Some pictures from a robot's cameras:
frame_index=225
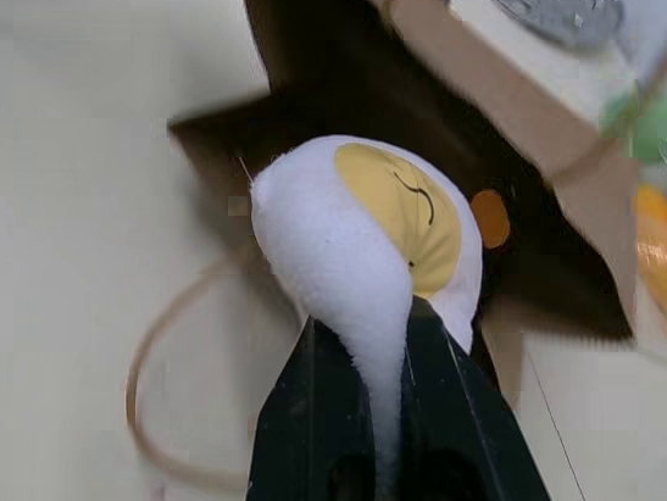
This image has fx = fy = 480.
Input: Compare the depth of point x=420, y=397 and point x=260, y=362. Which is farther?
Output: Point x=260, y=362
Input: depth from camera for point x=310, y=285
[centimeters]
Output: ~7.1 centimetres
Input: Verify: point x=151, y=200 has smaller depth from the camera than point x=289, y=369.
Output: No
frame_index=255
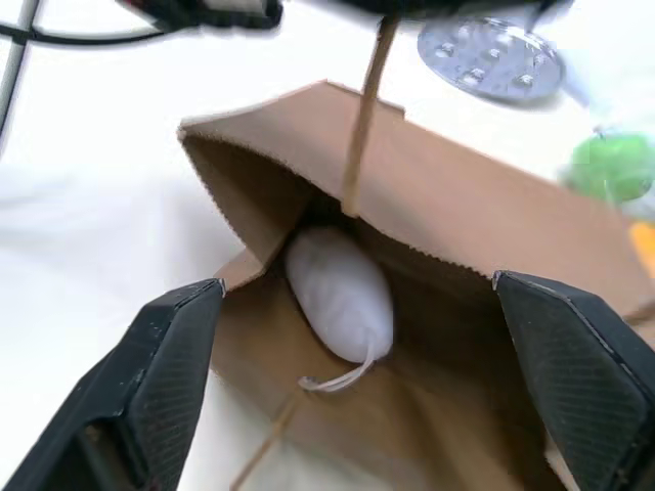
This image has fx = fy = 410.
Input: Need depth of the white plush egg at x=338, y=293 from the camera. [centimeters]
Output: ~19.5 centimetres
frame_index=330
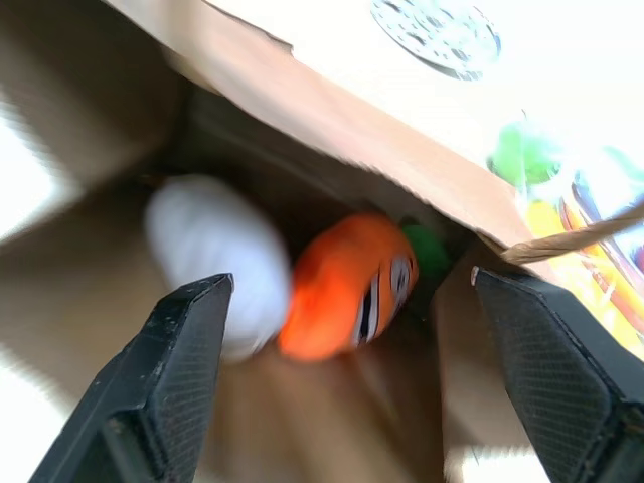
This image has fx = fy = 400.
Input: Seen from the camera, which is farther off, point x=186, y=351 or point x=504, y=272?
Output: Point x=504, y=272
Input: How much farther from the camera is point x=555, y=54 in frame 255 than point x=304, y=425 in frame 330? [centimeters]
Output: 36.3 centimetres
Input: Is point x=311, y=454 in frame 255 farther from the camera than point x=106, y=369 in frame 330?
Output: Yes
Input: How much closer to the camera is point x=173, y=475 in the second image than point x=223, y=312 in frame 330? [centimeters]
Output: 3.3 centimetres
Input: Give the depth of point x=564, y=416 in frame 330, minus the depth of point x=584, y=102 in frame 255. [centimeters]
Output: -43.6 centimetres
